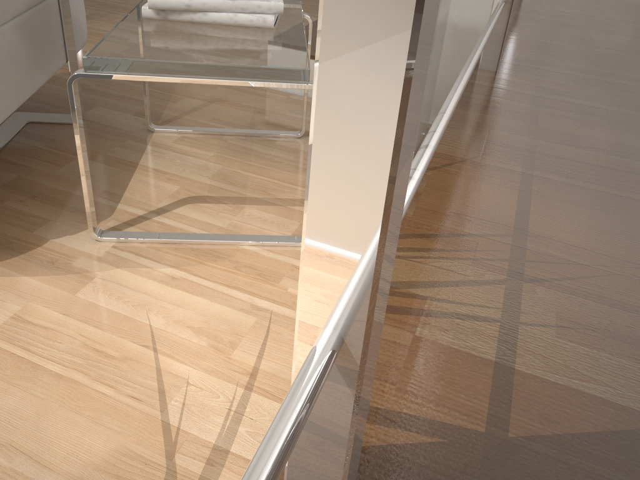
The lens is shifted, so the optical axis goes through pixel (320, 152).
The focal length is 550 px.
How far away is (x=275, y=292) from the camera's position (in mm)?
1044

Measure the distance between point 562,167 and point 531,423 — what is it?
0.35 metres

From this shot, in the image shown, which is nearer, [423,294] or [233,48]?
[423,294]

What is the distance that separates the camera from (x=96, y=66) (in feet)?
3.16

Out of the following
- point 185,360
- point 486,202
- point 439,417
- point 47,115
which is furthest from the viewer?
point 47,115

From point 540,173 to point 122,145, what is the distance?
121cm

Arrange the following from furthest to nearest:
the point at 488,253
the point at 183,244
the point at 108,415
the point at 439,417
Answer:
the point at 183,244 → the point at 108,415 → the point at 488,253 → the point at 439,417

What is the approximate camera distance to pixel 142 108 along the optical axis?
1741mm

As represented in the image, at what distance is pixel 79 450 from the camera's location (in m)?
0.74

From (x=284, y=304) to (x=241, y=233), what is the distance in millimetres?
235

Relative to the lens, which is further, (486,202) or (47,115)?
(47,115)

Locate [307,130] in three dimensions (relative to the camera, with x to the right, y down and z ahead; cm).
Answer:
(-4, -7, 169)

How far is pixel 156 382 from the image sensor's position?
2.78 ft

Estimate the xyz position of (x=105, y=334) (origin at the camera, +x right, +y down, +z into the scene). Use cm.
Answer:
(-36, 31, 92)

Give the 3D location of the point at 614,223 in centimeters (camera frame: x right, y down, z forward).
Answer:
(27, 7, 51)

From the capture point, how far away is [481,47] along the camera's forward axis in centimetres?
57

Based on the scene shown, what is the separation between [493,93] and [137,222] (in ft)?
2.66

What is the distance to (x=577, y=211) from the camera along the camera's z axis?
0.52 metres

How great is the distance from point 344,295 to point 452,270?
0.26 meters

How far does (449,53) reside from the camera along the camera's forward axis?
1.69 metres

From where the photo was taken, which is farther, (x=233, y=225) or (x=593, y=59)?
(x=233, y=225)

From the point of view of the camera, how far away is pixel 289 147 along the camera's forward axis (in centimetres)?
158

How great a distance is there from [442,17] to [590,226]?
943 mm
